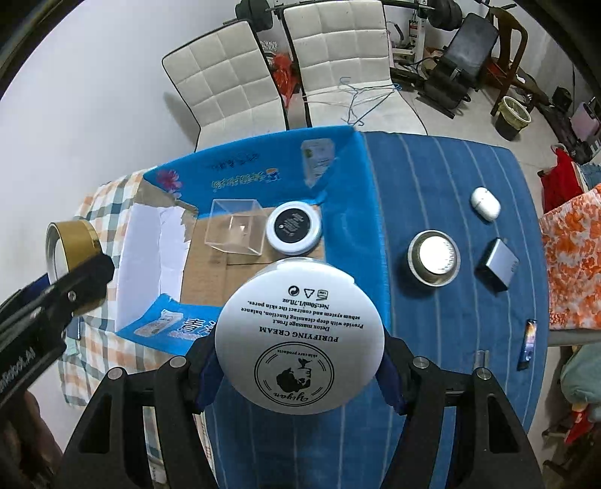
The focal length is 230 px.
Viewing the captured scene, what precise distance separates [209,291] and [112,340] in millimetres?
304

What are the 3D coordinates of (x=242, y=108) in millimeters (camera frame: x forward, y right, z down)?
(845, -243, -646)

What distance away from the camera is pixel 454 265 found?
227mm

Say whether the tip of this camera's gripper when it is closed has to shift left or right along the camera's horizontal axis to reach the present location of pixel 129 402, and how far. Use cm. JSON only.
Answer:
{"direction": "left", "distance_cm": 6.0}

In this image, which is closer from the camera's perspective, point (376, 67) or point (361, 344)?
point (361, 344)

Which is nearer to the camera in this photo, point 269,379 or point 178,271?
point 269,379

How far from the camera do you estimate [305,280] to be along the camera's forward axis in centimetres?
8.6

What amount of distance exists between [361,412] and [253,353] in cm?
25.5

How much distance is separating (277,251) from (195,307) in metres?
0.15

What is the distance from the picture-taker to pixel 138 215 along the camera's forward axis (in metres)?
0.29

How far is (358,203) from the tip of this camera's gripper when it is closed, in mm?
146

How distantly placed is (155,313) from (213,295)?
0.10 meters

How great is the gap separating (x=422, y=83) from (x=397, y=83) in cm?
21.3

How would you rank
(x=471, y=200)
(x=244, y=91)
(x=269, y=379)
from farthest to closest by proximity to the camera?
(x=244, y=91), (x=471, y=200), (x=269, y=379)

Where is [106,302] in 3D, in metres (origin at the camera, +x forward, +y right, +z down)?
(0.388, -0.439, 0.105)

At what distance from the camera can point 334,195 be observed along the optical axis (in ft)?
0.94

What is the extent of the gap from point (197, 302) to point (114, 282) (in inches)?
10.26

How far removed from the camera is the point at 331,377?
0.09 meters

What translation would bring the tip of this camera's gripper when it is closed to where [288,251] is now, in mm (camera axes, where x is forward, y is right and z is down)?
(160, -13, -42)

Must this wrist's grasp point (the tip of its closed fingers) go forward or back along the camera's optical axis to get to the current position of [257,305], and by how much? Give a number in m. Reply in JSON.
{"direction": "back", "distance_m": 0.043}

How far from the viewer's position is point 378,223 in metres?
0.19

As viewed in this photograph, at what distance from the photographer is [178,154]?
0.98 metres

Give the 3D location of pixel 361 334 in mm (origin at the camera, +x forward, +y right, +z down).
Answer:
(84, 25, 30)

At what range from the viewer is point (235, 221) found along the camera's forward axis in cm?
33.2

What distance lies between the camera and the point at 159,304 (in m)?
0.31

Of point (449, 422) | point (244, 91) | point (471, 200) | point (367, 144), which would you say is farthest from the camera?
point (244, 91)
